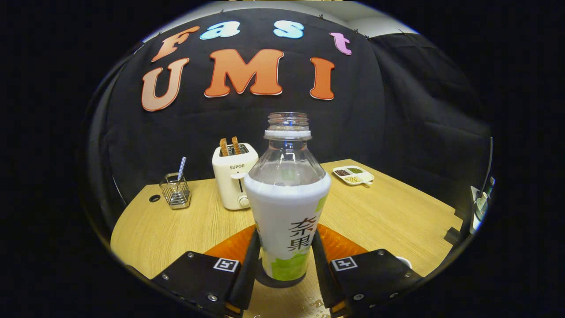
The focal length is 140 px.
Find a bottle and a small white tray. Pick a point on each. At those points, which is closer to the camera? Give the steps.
Bottle: at (287, 181), depth ≈ 8.3 cm
Small white tray: at (365, 178), depth ≈ 51.9 cm
Depths: 8.3 < 51.9
Answer: bottle
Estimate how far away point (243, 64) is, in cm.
47.6
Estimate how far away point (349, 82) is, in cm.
70.7
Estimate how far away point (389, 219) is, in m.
0.292
